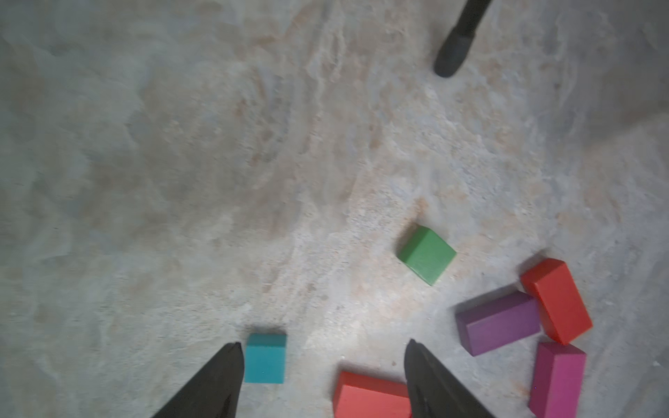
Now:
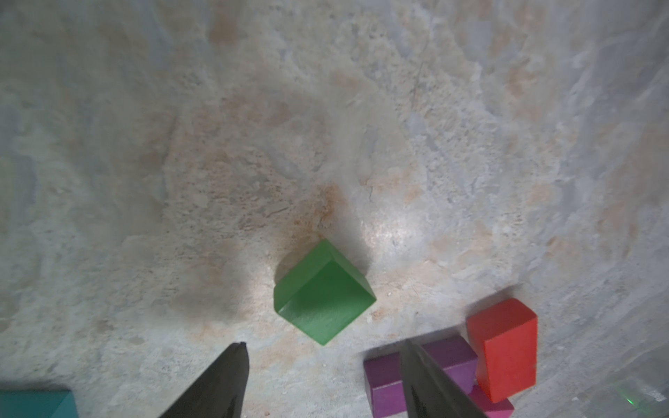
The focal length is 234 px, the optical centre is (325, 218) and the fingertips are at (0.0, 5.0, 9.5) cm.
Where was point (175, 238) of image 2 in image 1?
[350, 232]
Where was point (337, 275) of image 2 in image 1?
[434, 237]
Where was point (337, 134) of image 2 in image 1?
[420, 174]
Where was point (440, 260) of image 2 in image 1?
[488, 234]
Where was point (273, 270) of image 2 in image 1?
[394, 247]
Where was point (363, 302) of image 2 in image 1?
[449, 256]
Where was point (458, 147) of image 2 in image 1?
[480, 171]
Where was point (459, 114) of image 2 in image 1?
[476, 156]
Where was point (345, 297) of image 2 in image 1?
[439, 255]
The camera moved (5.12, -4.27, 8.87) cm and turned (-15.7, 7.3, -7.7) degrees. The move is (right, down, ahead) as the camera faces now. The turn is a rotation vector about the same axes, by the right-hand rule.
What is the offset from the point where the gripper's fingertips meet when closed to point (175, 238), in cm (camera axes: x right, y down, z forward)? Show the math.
Match in image 1: (350, 232)
Lens distortion: small
Without the rotation = (350, 232) rotated by (15.7, -7.3, 7.7) degrees = (322, 169)
Shift in x = 322 - 175 = 147 px
Pixels from centre = 322 - 325 = -3 px
Depth = (focal length * move right - pixels from centre * move ahead) / shift = (234 * 5.12 - (-3) * 8.87) / 147 = (1198.08 - (-26.61)) / 147 = 1224.69 / 147 = 8.3 cm
Right of the camera = (x - centre x) * depth / focal length = (175 - 325) * 8.3 / 234 = -5.3 cm
Down from the camera = (y - centre y) * depth / focal length = (238 - 218) * 8.3 / 234 = 0.7 cm
Offset = (right, down, depth) - fingertips = (-5.3, 0.7, 8.3) - (0.0, 5.0, 9.5) = (-5.3, -4.3, -1.2) cm
Between the fingers? no
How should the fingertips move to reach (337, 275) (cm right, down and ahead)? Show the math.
Match in image 1: (434, 237)
Lens distortion: small
Without the rotation = (434, 237) rotated by (15.7, -7.3, 7.7) degrees = (401, 185)
Shift in y = 185 - 275 = -90 px
Pixels from centre = 185 - 218 = -33 px
Depth = (focal length * move down - pixels from centre * move ahead) / shift = (234 * (-4.27) - (-33) * 8.87) / (-90) = (-999.18 - (-292.71)) / (-90) = -706.47 / (-90) = 7.8 cm
Right of the camera = (x - centre x) * depth / focal length = (337 - 325) * 7.8 / 234 = 0.4 cm
Down from the camera = (y - centre y) * depth / focal length = (275 - 218) * 7.8 / 234 = 1.9 cm
Offset = (right, down, depth) - fingertips = (0.4, 1.9, 7.8) - (0.0, 5.0, 9.5) = (0.4, -3.1, -1.7) cm
Between the fingers? no
